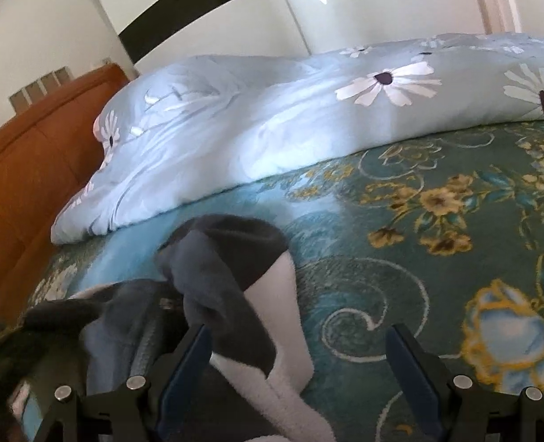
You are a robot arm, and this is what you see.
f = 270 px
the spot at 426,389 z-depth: 6.1cm
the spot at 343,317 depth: 17.8cm
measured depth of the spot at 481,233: 17.1cm
